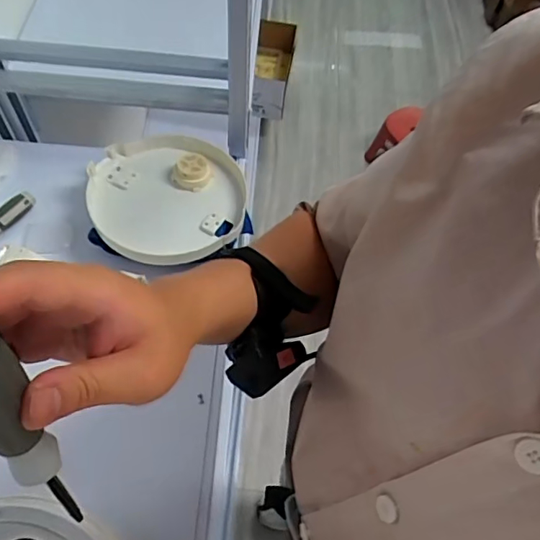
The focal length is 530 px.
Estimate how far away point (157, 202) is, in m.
0.70
